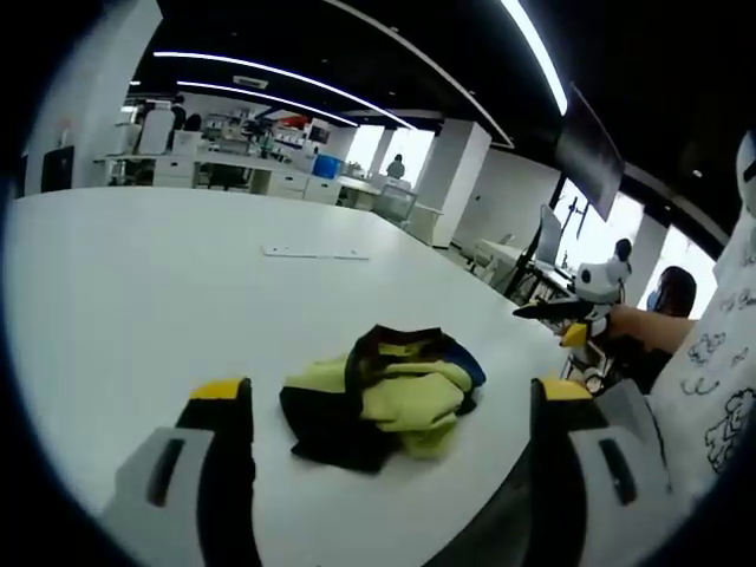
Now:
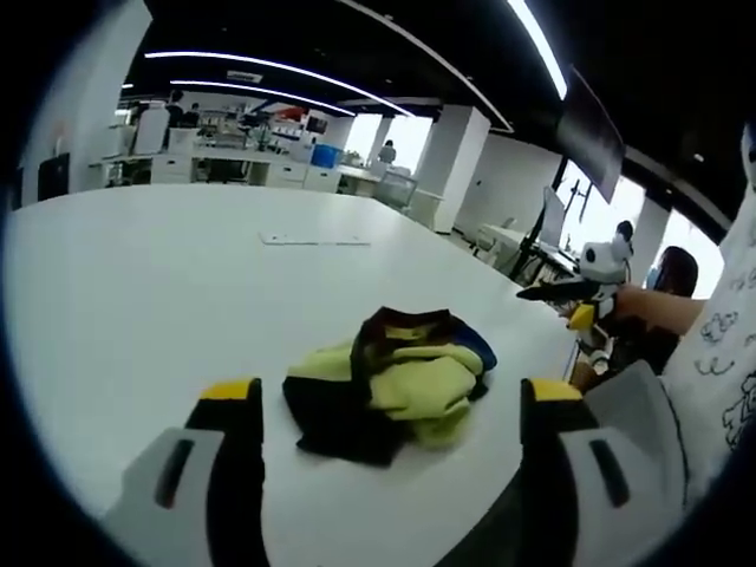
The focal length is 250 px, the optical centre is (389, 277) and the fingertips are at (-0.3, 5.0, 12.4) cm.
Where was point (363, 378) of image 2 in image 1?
[356, 390]
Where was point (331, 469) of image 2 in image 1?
[323, 475]
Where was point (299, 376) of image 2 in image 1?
[295, 386]
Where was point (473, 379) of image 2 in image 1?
[461, 395]
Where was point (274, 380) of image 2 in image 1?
[271, 389]
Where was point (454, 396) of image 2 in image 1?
[441, 411]
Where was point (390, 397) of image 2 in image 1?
[381, 409]
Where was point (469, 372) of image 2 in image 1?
[457, 389]
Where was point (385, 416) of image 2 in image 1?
[376, 427]
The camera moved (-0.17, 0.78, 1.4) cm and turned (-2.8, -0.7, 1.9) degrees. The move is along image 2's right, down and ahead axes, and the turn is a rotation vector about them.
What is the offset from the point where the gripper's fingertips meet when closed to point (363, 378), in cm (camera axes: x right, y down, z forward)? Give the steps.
In image 1: (356, 390)
Lens distortion: small
Without the rotation = (356, 390) rotated by (2.8, 0.7, -1.9) degrees = (363, 376)
Parallax in y = 376 − 378 = -2 px, too small to triangulate
Estimated depth ≈ 21.3 cm
Right of the camera ≈ -2.3 cm
Down from the camera ≈ 9.2 cm
From the fingertips = (right, down, depth) − fingertips = (-2.3, 9.2, 21.3) − (-0.3, 5.0, 12.4) = (-2.0, 4.2, 8.9) cm
Would closing now pinch that exact spot? no
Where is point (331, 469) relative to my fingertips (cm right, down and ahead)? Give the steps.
In image 1: (323, 475)
Lens distortion: too large to triangulate
Estimated depth ≈ 16.2 cm
Right of the camera ≈ -4.9 cm
Down from the camera ≈ 16.5 cm
From the fingertips = (right, down, depth) − fingertips = (-4.9, 16.5, 16.2) − (-0.3, 5.0, 12.4) = (-4.6, 11.5, 3.8) cm
Would closing now pinch that exact spot? no
